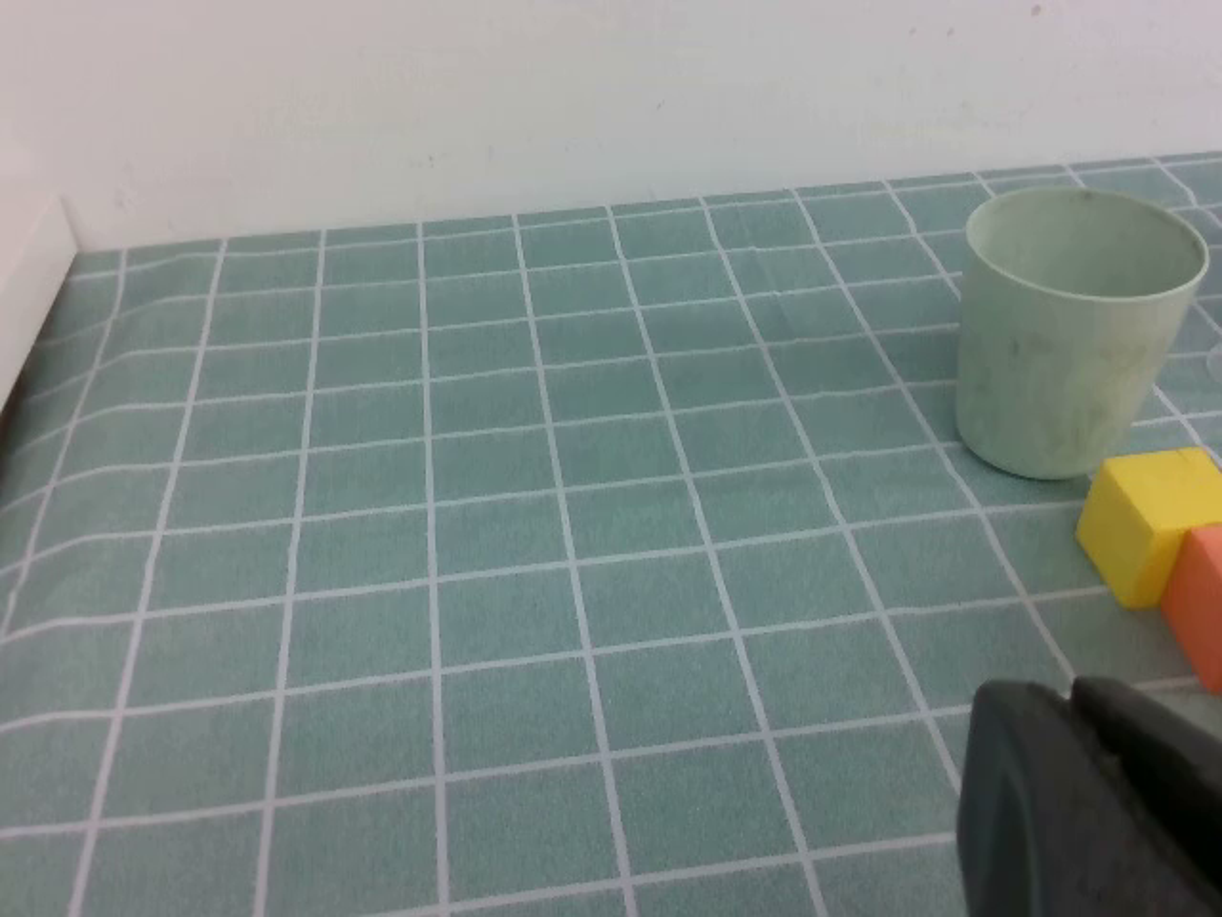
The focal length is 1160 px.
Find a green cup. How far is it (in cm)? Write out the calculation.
Pixel: (1045, 381)
Opposite edges: (1073, 474), (1090, 192)
Apparent size = √((1090 − 1073)² + (474 − 192)²) = 283 px
Physical size ≈ 10.4 cm
Distance = focal length × physical size ÷ apparent size = 1160 × 10.4 ÷ 283 = 42.6 cm
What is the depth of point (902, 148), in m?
0.645
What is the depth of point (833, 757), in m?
0.349
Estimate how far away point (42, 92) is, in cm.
56.5
